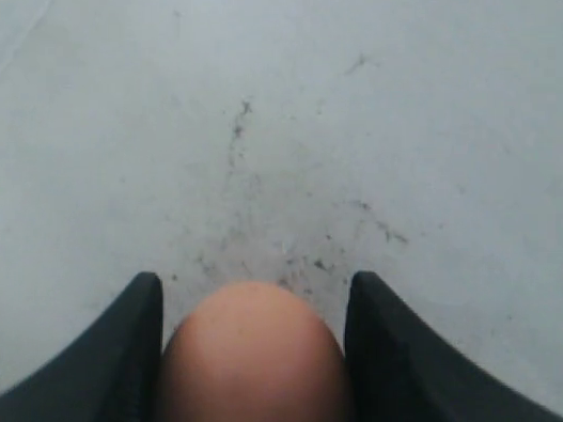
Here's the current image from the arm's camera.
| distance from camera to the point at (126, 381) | 82 millimetres |
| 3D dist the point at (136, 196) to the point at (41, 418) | 92 millimetres |
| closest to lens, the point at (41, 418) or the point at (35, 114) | The point at (41, 418) |
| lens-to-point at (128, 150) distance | 152 millimetres |
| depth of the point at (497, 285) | 147 millimetres |
